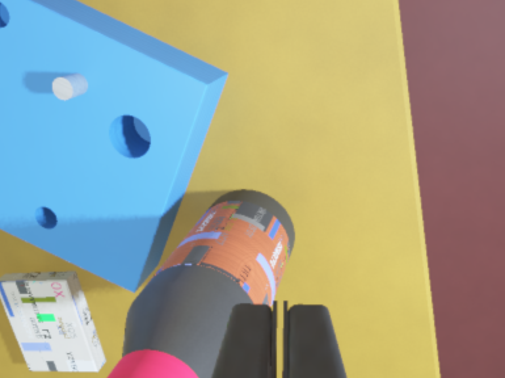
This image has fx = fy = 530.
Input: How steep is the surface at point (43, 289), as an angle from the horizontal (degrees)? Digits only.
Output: 1
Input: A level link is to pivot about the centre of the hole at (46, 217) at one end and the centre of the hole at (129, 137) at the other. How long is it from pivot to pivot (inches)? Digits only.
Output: 2.5
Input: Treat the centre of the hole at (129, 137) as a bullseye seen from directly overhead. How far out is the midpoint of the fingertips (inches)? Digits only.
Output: 3.6
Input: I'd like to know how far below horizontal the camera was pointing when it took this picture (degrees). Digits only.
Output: 65
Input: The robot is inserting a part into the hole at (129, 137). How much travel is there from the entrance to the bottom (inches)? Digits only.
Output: 0.9
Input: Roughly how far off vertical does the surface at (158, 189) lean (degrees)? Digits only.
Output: 90
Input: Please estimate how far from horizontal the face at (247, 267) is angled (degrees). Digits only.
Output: 90
